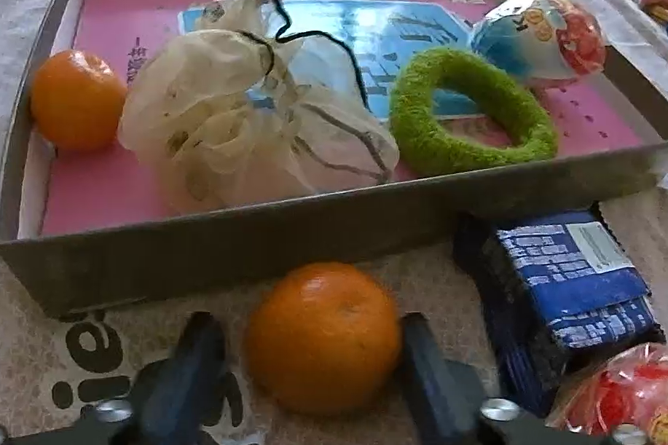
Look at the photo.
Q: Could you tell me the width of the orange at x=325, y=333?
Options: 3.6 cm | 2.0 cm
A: 3.6 cm
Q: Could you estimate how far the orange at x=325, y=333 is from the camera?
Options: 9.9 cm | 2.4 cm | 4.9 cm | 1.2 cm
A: 9.9 cm
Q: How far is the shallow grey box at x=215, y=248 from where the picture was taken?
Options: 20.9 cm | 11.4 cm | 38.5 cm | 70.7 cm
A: 11.4 cm
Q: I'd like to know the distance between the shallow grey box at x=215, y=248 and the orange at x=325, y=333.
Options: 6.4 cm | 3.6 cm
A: 3.6 cm
